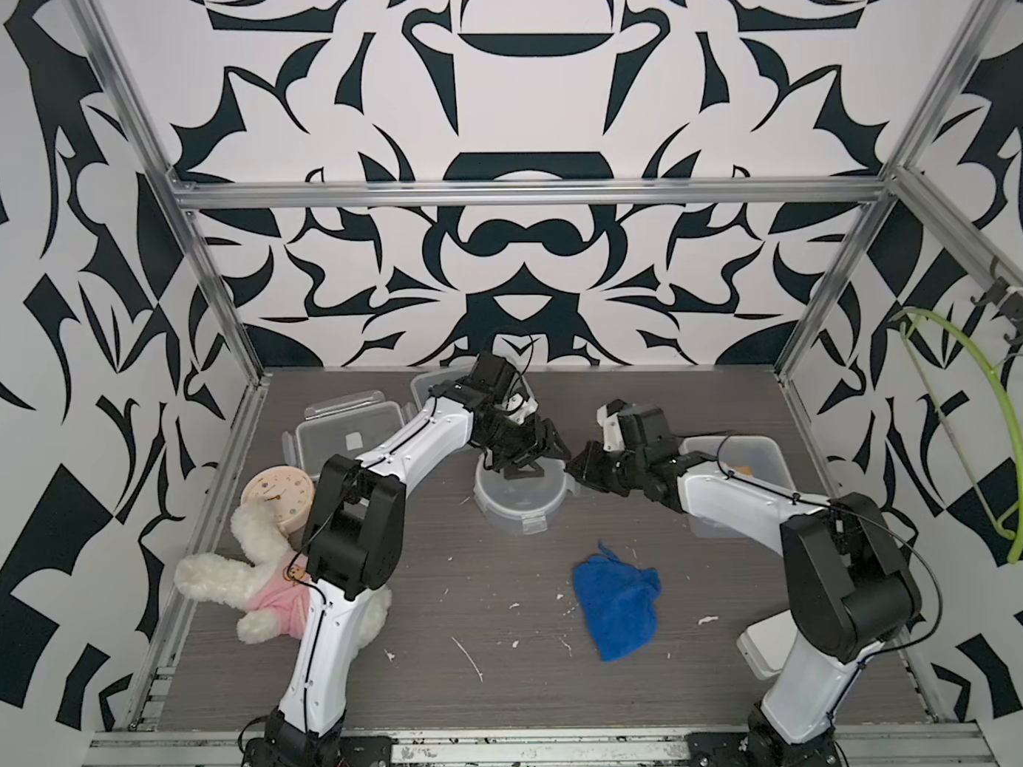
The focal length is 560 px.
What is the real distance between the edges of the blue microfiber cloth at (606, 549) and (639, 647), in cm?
16.3
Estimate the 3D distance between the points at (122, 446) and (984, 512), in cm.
121.6
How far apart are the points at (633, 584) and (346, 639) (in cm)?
45.5
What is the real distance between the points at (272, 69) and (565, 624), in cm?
93.6
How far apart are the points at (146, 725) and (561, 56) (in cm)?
113.4
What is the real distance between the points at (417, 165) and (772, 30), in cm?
54.6
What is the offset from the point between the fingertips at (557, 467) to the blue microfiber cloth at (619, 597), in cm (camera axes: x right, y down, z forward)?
8.6, 19.3, -8.2
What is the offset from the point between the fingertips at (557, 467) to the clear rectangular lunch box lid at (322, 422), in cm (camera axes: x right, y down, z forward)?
-45.4, -7.7, 18.9
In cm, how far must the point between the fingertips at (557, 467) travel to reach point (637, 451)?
20.7
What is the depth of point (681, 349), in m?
1.242
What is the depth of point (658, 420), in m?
0.757
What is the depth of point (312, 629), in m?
0.614
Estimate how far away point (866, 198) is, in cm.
95.6
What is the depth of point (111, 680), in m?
0.814
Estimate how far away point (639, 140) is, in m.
0.898
